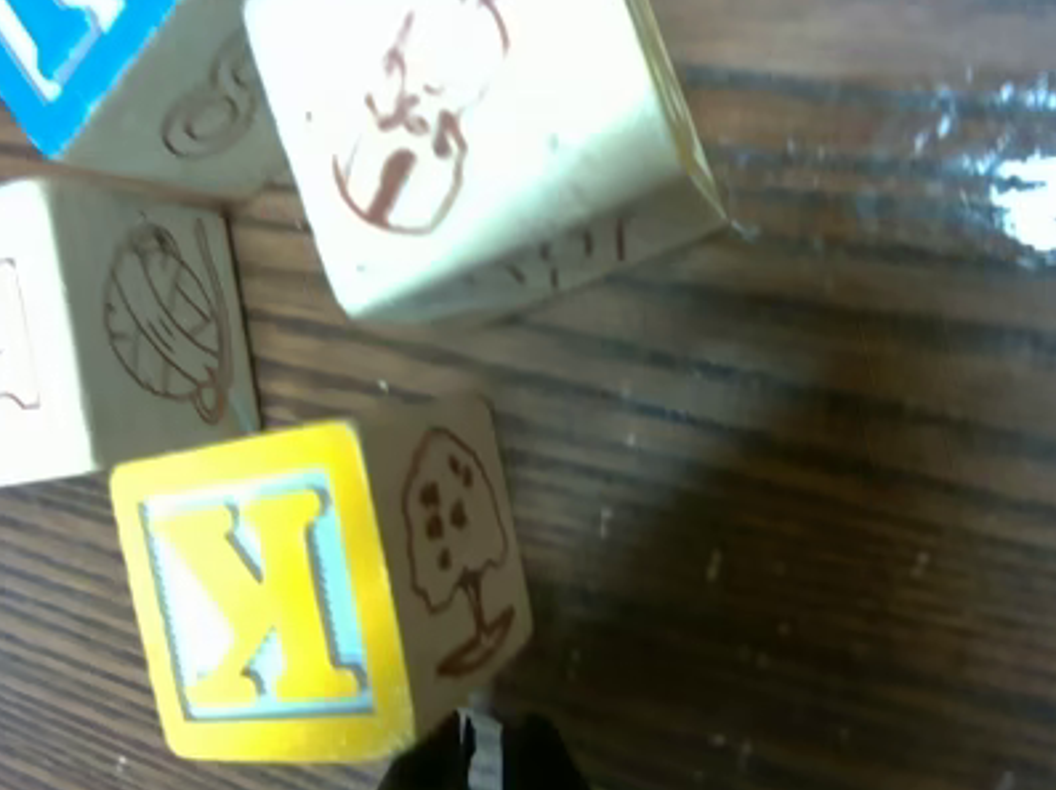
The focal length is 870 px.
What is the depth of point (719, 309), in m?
0.092
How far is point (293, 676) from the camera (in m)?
0.078
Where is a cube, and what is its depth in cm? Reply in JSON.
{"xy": [317, 535], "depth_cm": 7.5}
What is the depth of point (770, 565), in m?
0.093
